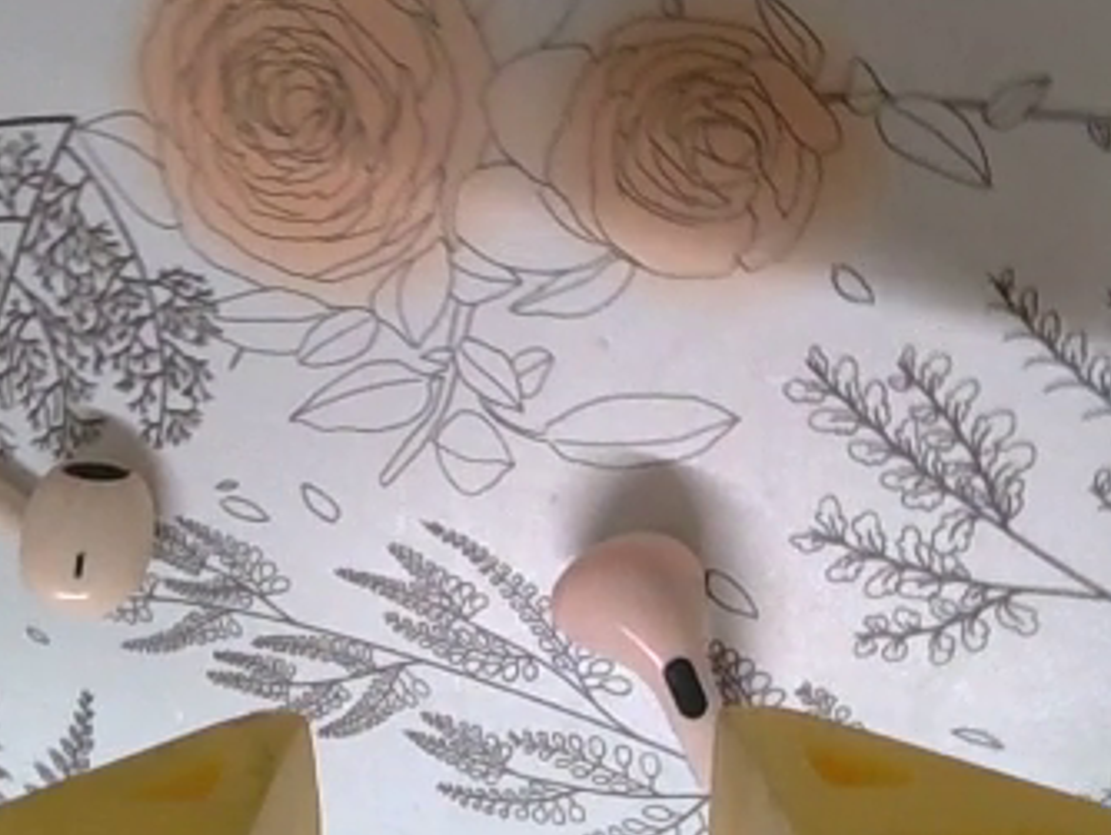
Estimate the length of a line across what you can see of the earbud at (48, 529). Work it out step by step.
Real span ~ 1.5 cm
Endpoints: (47, 599), (50, 470)
Span in the image = sqrt((50 - 47)**2 + (599 - 470)**2) = 129 px
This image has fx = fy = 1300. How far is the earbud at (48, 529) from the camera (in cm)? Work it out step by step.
Distance from the camera = focal length * real span / span in the image = 1300 * 1.5 / 129 = 15.1 cm
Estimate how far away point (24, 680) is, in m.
0.174
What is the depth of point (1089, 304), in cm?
12.1
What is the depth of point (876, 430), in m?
0.130
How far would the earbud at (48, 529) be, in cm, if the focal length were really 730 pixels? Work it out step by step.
Distance from the camera = focal length * real span / span in the image = 730 * 1.5 / 129 = 8.5 cm
